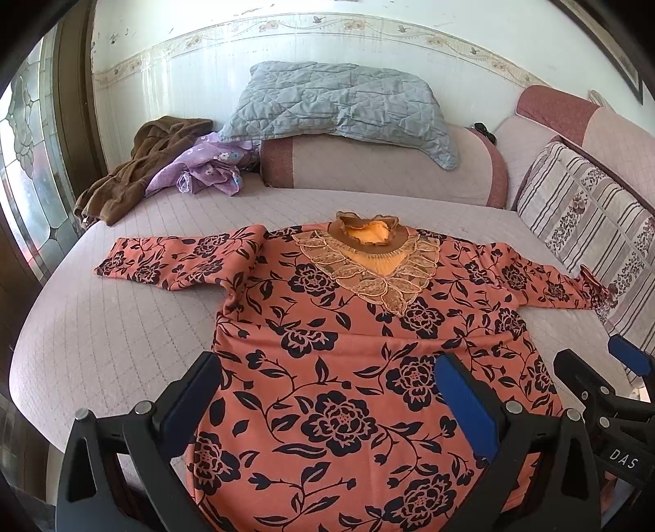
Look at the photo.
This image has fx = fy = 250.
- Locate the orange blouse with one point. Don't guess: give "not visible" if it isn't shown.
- (339, 359)
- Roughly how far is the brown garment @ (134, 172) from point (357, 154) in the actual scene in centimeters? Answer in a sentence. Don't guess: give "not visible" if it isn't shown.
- The distance is about 64.9 cm.
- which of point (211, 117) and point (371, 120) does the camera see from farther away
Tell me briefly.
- Farther: point (211, 117)
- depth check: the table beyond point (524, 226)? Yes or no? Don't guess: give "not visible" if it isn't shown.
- not visible
